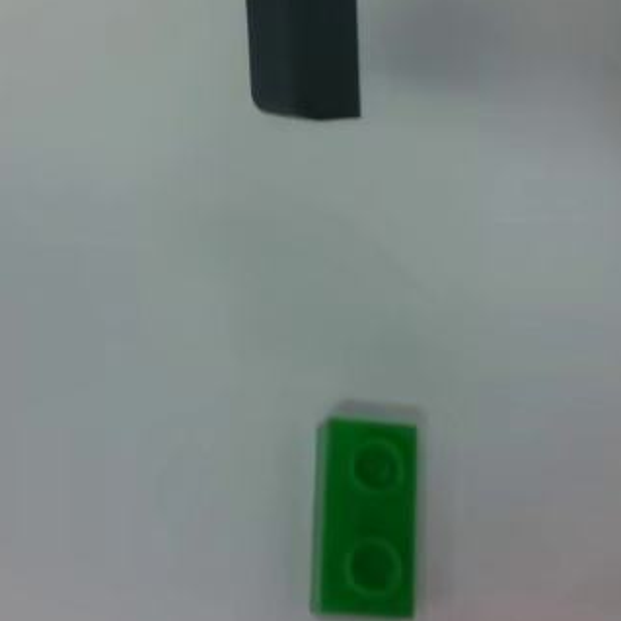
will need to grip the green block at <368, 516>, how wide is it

roughly 0.7 inches

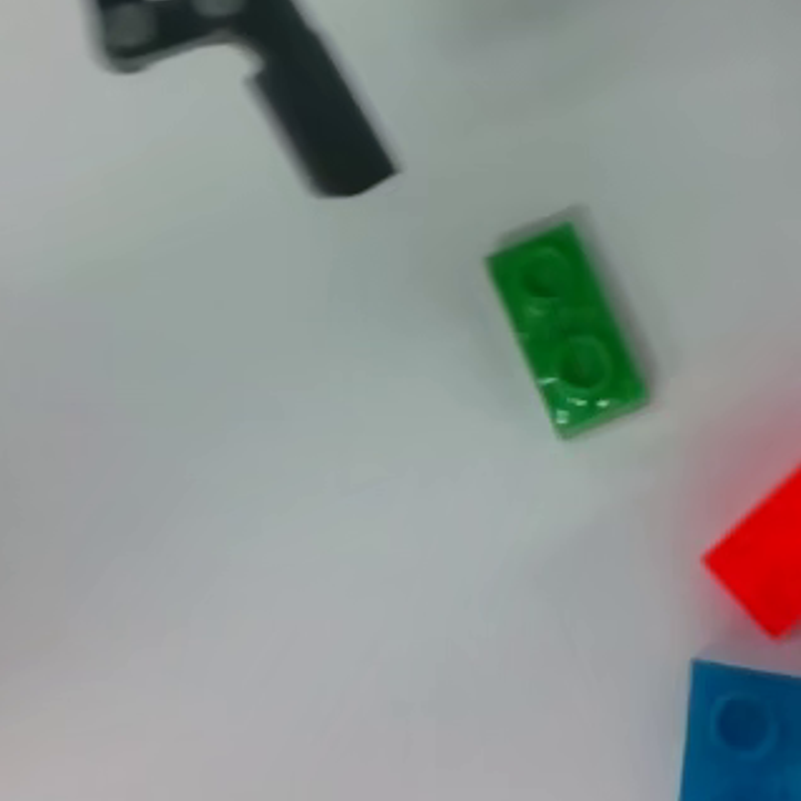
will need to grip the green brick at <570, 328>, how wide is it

roughly 0.6 inches

